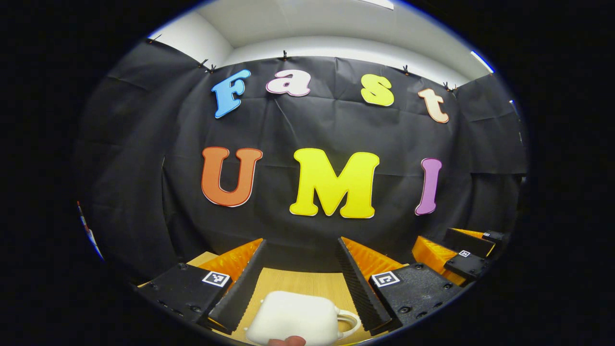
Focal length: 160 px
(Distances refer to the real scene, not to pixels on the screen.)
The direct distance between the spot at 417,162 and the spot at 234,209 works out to 0.822m.
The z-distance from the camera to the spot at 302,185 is 0.561m.
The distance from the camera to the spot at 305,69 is 0.622m.
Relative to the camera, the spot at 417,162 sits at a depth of 0.541m.
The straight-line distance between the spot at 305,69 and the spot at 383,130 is 0.534m.
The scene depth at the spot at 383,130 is 0.567m.
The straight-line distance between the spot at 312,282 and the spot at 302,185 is 0.474m.
